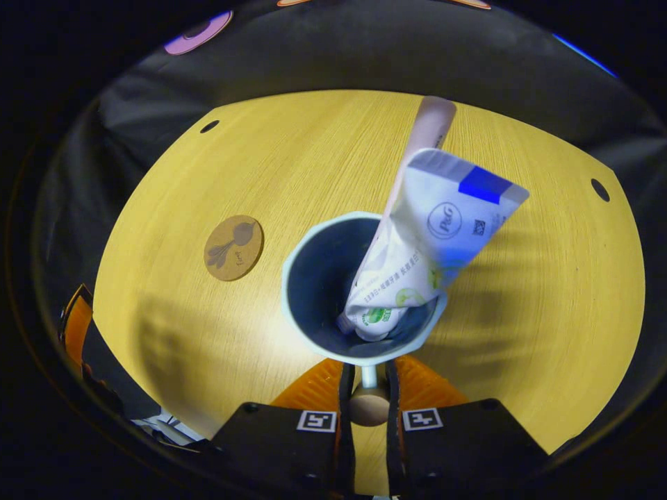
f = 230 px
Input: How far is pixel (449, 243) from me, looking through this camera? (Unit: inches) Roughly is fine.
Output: 2 in.
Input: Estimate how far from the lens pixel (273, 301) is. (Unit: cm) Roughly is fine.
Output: 20 cm.
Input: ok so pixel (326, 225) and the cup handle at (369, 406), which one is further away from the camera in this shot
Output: Pixel (326, 225).
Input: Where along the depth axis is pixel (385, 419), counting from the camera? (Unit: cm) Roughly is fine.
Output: 7 cm.
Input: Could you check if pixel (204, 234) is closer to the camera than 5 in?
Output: Nope.
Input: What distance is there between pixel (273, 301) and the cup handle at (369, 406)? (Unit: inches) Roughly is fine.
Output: 6 in.
